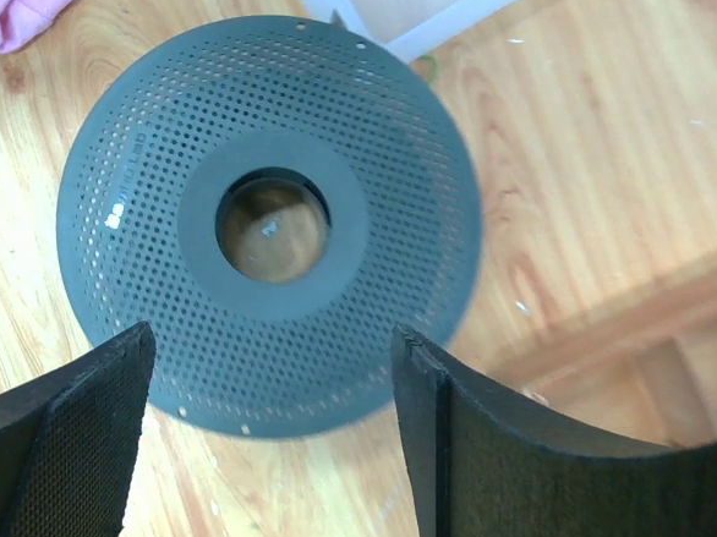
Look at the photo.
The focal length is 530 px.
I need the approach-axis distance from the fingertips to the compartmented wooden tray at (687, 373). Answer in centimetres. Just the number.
5.5

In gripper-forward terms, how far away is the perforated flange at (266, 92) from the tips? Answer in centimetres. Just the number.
14.1

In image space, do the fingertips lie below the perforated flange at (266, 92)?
yes

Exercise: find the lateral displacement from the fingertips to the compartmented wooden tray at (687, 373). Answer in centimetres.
right by 21.4

